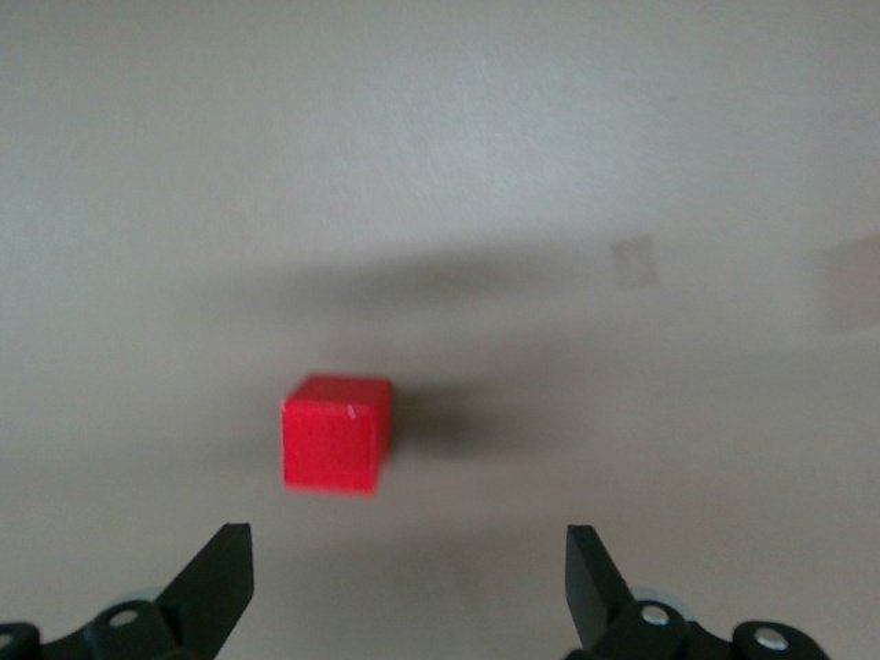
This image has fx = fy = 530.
how far ahead of the gripper tips is the red block along its axis
It's 4.6 inches.
Sideways distance, fingertips to the red block?
From here, 1.9 inches to the left.
In the eye-in-hand camera, how far vertically is the red block from the gripper's approach line?
Moving 0.4 inches up aligns it.
